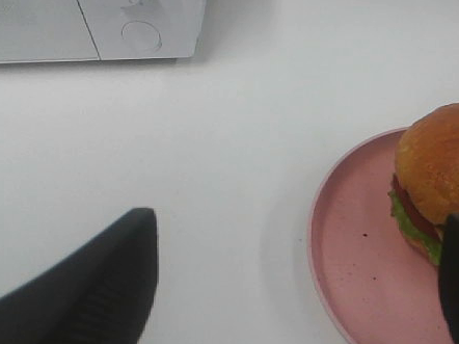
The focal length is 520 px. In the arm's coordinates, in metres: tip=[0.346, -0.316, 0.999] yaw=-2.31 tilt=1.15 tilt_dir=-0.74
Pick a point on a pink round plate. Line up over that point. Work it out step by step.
Pink round plate: at (360, 261)
Spot straight below the gripper: below the picture
Error right in the picture ~ 0.046 m
Error up in the picture ~ 0.120 m
Picture right, in the arm's axes = (cos(yaw), sin(yaw)) = (cos(-2.31), sin(-2.31)) = (-0.674, -0.739)
Picture up, in the arm's axes = (-sin(yaw), cos(yaw)) = (0.739, -0.674)
Move = error right * picture right + error up * picture up = 0.046 * (-0.674, -0.739) + 0.120 * (0.739, -0.674) = (0.058, -0.115) m
New position = tip + move = (0.346, -0.316) + (0.058, -0.115) = (0.404, -0.431) m
Distance to move = sqrt(0.058**2 + (-0.115)**2) = 0.129 m
Lined up already (within 0.02 m)? 0.129 >= 0.02, so no
